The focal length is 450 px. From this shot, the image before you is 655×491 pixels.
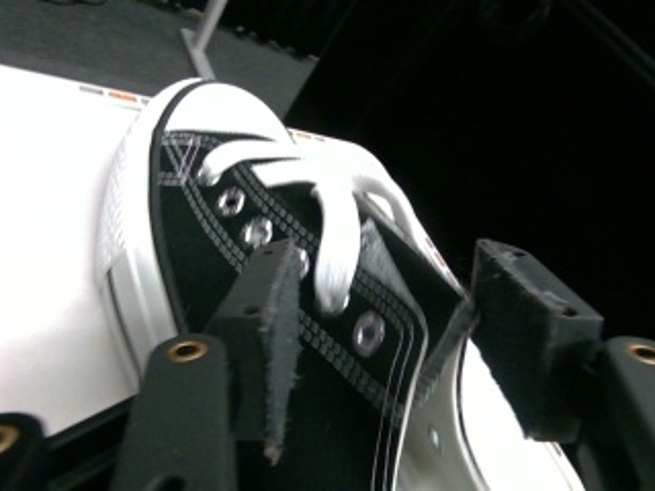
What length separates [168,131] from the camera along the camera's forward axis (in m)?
0.165

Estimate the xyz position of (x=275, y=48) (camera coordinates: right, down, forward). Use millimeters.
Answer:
(-275, -1053, 2378)

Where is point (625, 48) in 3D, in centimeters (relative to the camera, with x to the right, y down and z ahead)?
(70.5, -46.8, 101.1)

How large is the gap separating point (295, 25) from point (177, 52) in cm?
74.1

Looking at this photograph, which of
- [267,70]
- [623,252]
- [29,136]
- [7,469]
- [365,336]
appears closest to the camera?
[7,469]

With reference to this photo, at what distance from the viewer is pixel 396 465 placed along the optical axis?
0.105 m

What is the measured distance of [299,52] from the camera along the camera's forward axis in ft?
8.033

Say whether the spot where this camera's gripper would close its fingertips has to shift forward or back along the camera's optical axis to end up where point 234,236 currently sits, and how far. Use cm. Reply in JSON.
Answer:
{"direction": "forward", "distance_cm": 2.7}

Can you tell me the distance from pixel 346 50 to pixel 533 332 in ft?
5.532

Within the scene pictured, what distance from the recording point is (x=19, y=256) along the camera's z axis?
0.141 meters

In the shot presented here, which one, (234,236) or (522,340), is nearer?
(522,340)

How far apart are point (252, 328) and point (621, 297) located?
1.251 meters

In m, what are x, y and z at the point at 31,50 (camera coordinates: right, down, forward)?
(-0.904, -0.599, 1.396)

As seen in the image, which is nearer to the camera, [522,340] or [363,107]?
[522,340]

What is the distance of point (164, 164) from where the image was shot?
15.6 cm

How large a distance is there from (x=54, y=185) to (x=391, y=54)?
4.884 feet

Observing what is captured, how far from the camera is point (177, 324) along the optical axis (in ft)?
0.370

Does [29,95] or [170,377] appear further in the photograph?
[29,95]

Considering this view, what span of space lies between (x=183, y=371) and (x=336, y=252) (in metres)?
0.065

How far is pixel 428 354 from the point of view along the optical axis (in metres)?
0.105

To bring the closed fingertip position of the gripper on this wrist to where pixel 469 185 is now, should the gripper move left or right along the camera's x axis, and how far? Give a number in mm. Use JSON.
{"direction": "right", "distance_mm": 423}

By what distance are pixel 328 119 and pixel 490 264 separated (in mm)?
1692

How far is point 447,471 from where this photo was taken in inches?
4.45

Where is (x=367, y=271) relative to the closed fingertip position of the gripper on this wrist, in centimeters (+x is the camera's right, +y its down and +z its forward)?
(-0.4, -0.1, 0.8)

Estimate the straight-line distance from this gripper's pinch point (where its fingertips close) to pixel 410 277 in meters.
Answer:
0.007

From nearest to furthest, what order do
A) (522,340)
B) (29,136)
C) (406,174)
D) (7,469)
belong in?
(7,469), (522,340), (29,136), (406,174)

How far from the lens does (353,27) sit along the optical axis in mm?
1566
